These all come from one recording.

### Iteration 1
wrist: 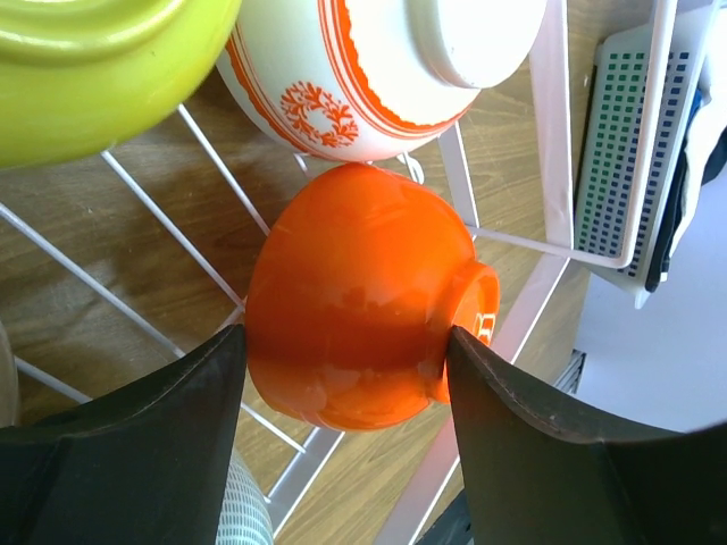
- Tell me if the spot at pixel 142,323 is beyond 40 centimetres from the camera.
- nope
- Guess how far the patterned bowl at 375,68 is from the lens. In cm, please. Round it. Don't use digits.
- twelve centimetres
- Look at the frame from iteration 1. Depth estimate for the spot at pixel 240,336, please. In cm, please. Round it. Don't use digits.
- thirteen centimetres

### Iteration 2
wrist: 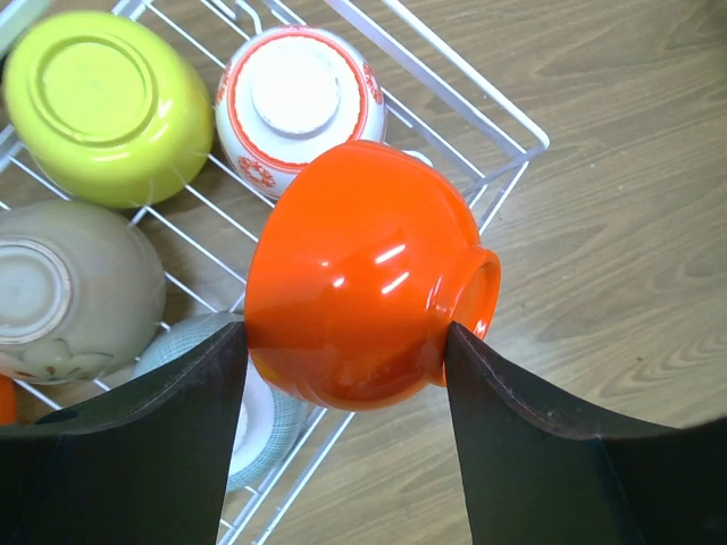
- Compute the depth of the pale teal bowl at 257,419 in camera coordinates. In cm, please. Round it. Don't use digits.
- twenty-five centimetres
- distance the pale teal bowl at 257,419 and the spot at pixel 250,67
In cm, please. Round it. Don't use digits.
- twenty centimetres

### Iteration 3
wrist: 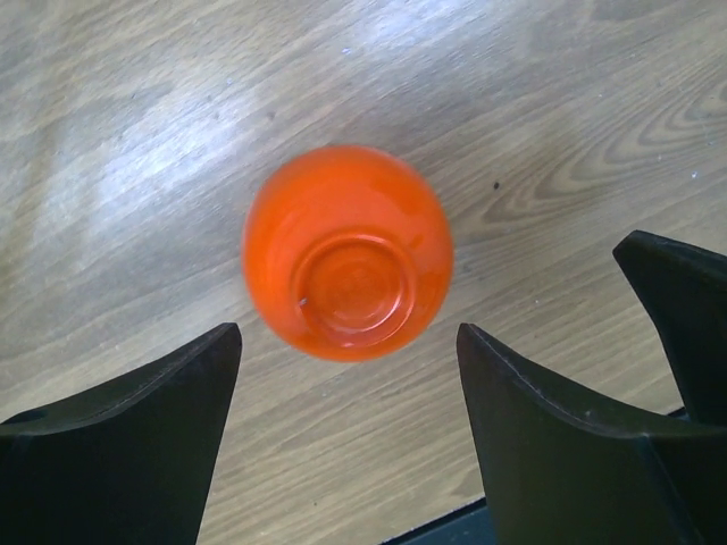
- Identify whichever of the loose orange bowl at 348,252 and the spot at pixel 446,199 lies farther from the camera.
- the spot at pixel 446,199
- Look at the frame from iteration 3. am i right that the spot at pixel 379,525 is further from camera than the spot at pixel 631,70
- yep

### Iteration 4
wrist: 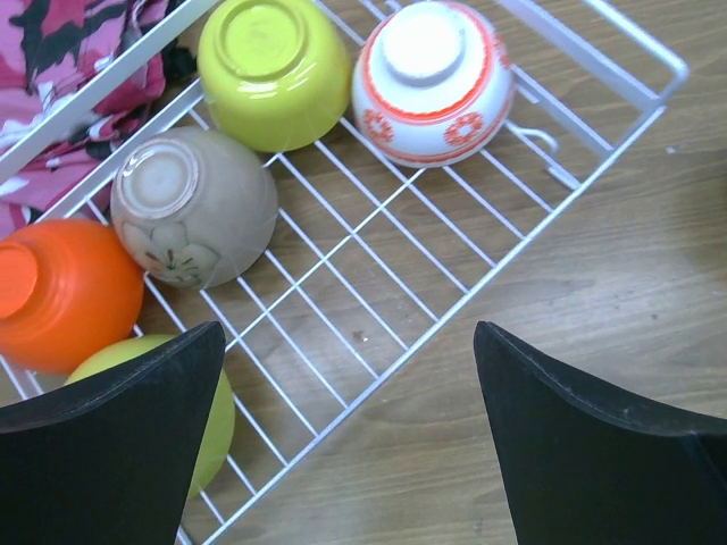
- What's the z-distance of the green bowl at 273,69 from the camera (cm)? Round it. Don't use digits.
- twenty-eight centimetres
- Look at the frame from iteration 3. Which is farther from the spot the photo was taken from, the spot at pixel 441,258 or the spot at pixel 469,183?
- the spot at pixel 469,183
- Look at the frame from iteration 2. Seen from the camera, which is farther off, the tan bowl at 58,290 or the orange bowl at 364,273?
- the tan bowl
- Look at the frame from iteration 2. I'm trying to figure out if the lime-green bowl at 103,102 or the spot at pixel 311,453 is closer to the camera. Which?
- the lime-green bowl at 103,102
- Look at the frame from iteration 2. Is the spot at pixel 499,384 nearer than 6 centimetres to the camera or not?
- nope
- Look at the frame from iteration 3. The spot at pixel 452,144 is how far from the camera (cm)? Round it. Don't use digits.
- twenty-two centimetres
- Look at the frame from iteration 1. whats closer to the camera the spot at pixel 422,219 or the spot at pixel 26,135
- the spot at pixel 26,135
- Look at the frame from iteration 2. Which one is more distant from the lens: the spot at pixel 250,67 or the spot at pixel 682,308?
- the spot at pixel 682,308
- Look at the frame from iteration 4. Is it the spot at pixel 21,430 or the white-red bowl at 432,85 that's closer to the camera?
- the spot at pixel 21,430
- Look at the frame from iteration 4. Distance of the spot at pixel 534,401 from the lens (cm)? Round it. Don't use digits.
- ten centimetres
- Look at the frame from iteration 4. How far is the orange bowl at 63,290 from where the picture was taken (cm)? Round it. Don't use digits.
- twenty-seven centimetres
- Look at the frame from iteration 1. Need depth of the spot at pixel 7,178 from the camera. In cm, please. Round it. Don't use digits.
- fourteen centimetres
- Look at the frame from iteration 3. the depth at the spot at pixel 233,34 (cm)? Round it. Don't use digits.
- twenty centimetres
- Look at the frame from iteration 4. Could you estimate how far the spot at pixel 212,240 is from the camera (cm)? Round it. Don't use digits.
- twenty-seven centimetres
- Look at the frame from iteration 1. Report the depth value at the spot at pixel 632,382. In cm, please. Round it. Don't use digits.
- eighty-three centimetres
